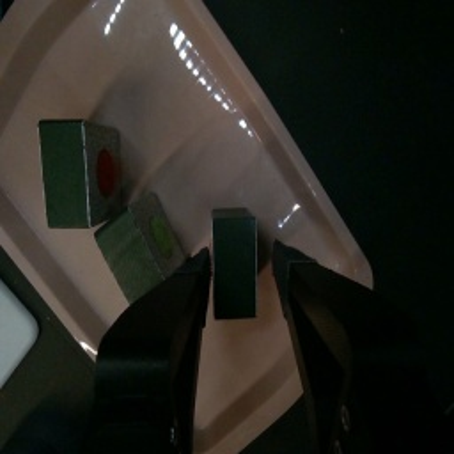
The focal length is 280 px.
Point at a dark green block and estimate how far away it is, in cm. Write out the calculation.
Position in the image: (236, 288)
Edge pixels: (213, 263), (256, 263)
Apparent span = 256 - 213 = 43 px
True span ≈ 2.0 cm
Depth = focal length * true span / apparent span = 280 * 2.0 / 43 = 13.0 cm
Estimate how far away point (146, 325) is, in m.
0.080
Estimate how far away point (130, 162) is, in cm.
16.0
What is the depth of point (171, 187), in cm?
16.2
